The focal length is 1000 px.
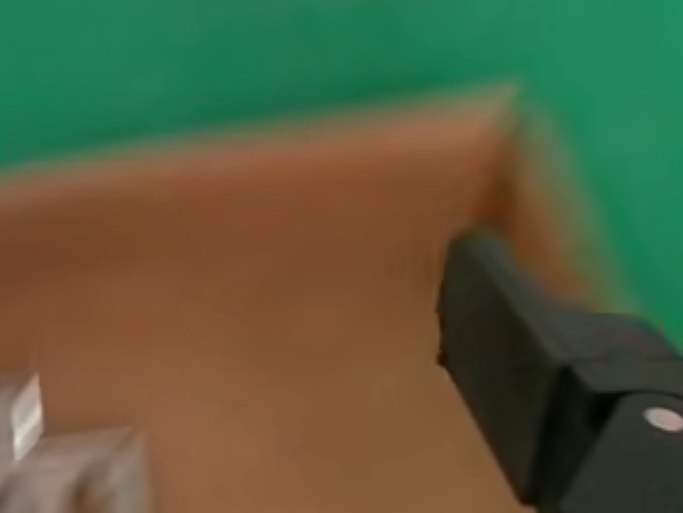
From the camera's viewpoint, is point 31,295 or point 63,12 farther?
point 63,12

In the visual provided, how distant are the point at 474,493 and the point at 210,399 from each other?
0.067 m

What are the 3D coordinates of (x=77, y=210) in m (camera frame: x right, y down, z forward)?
(-0.067, -0.012, 0.247)

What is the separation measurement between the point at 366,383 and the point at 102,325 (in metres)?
0.072

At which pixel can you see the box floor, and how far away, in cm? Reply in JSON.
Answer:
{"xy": [318, 318], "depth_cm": 27.6}

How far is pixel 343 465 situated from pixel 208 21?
0.523 ft

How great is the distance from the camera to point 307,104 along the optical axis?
0.314 metres

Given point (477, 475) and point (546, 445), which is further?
point (477, 475)

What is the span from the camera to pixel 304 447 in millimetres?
253

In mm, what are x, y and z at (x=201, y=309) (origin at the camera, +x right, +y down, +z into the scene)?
(-39, 15, 275)

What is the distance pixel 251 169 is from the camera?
0.246 meters

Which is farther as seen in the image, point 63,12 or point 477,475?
point 63,12

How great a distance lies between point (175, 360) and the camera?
0.874 feet

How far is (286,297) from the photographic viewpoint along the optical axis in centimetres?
27.8

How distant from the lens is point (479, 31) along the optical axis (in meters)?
0.330

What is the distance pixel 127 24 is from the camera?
0.334 meters

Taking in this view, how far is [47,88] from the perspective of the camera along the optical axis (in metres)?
0.317

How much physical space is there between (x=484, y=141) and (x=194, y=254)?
0.257ft
